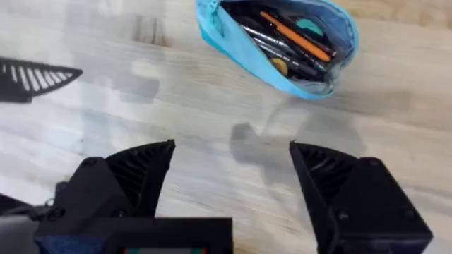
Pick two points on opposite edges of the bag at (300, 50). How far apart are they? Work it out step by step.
Actual span ≈ 19.8 cm
Opposite edges: (217, 50), (356, 50)
Apparent span = 356 - 217 = 139 px
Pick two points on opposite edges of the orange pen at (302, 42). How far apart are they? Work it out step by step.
Actual span ≈ 11.1 cm
Opposite edges: (260, 14), (329, 60)
Apparent span = √((329 - 260)² + (60 - 14)²) = 83 px
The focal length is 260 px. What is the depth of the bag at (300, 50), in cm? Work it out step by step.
Depth = focal length · actual span / apparent span = 260 · 19.8 / 139 = 37.0 cm
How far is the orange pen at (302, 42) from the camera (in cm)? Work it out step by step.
Depth = focal length · actual span / apparent span = 260 · 11.1 / 83 = 34.8 cm
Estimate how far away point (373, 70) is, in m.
0.370
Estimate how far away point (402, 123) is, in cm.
36.5
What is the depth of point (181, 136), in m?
0.443
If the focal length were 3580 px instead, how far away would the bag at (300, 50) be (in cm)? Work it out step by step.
Depth = focal length · actual span / apparent span = 3580 · 19.8 / 139 = 510.0 cm
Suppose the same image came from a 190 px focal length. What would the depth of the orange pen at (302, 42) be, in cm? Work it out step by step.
Depth = focal length · actual span / apparent span = 190 · 11.1 / 83 = 25.4 cm
